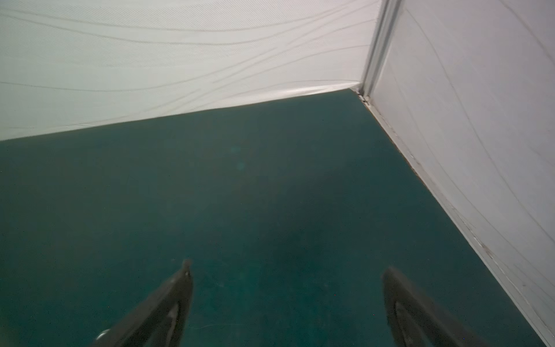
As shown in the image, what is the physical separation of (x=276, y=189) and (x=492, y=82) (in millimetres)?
338

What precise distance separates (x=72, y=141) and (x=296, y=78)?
0.491 m

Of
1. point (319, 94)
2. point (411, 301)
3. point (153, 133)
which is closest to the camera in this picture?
point (411, 301)

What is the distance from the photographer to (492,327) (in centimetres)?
21.5

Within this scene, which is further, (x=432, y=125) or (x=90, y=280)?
(x=432, y=125)

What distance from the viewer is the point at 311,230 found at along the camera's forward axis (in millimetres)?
284

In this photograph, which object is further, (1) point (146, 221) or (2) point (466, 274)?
(1) point (146, 221)

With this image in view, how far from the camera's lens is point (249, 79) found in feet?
1.458

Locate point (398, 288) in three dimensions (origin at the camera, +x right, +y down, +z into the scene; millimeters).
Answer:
(43, 45, 77)

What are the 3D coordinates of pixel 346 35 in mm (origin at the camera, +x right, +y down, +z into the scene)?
(126, -269, 426)

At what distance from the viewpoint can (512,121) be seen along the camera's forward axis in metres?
0.254

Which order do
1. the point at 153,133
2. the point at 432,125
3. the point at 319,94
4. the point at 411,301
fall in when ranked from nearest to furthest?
the point at 411,301 → the point at 432,125 → the point at 153,133 → the point at 319,94

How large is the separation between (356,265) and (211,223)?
0.695ft

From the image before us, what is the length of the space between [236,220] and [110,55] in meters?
0.363

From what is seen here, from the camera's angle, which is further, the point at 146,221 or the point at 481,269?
the point at 146,221

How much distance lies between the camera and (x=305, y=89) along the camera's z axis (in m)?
0.496

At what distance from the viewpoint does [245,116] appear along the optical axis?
0.439 m

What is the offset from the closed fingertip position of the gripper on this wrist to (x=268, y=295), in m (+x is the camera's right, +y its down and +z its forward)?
(-0.022, 0.096, 0.143)

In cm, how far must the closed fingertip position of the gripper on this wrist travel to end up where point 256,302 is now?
17.6

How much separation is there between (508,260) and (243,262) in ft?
1.249

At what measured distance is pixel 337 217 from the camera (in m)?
0.295

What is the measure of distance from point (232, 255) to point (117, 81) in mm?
395

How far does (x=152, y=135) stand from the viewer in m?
0.407

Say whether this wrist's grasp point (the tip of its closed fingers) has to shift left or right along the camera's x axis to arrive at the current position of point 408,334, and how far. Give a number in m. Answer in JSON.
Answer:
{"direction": "right", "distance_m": 0.044}

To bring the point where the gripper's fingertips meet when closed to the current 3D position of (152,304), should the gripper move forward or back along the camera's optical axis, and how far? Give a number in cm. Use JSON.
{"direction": "back", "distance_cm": 2.0}

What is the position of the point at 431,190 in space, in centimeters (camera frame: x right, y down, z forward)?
(23.4, 3.6, 32.0)

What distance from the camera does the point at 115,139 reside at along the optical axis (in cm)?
40.0
